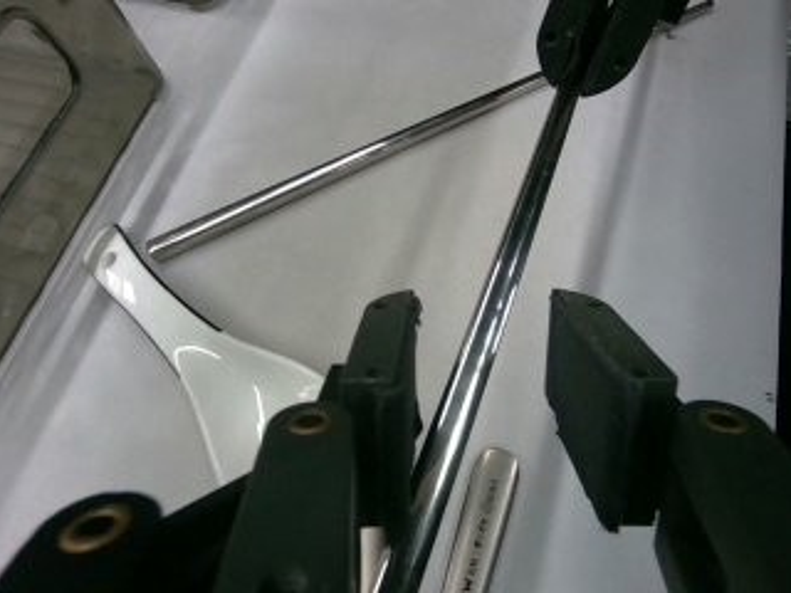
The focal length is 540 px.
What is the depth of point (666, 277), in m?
0.175
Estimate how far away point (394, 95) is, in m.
0.211
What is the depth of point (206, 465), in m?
0.159
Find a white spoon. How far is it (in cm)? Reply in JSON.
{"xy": [194, 354], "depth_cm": 16.0}
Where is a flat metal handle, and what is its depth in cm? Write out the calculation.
Location: (483, 512)
Endpoints: (462, 517), (505, 529)
Size in pixels = sqrt((505 - 462)^2 + (529 - 517)^2) = 45 px
True size: about 1.2 cm
Depth = focal length * true size / size in pixels = 540 * 1.2 / 45 = 14.4 cm
